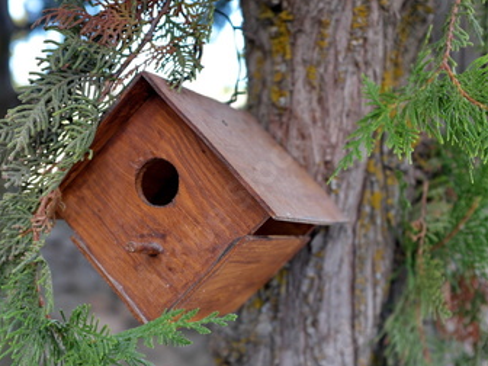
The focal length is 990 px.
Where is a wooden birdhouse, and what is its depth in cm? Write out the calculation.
Position in the image: (189, 201)
Opposite edges: (70, 172), (340, 221)
Size in pixels = √((340 - 70)² + (221 - 172)²) = 274 px
Real size ≈ 21.1 cm
Depth = focal length × real size / size in pixels = 990 × 21.1 / 274 = 76.2 cm
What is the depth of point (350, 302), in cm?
87.3
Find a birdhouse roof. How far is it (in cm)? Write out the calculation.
Position in the image: (234, 151)
Opposite edges: (129, 84), (344, 218)
Size in pixels = √((344 - 129)² + (218 - 84)²) = 253 px
Real size ≈ 19.5 cm
Depth = focal length × real size / size in pixels = 990 × 19.5 / 253 = 76.3 cm
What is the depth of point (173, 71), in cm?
74.9
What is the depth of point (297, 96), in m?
0.86
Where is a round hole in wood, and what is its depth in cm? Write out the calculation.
Position in the image: (157, 182)
Opposite edges: (156, 159), (159, 206)
Size in pixels = √((159 - 156)² + (206 - 159)²) = 47 px
Real size ≈ 4.1 cm
Depth = focal length × real size / size in pixels = 990 × 4.1 / 47 = 86.4 cm
